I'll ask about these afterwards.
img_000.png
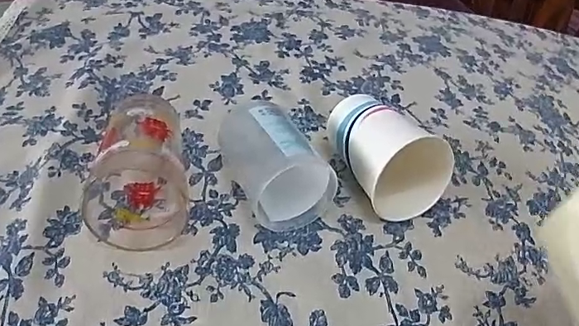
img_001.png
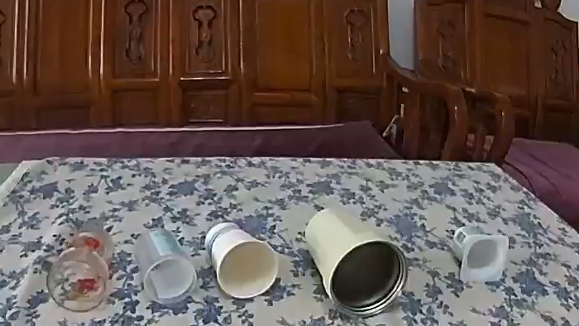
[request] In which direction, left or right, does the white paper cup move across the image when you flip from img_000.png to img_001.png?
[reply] left
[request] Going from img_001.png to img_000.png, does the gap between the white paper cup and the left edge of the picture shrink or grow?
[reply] grow
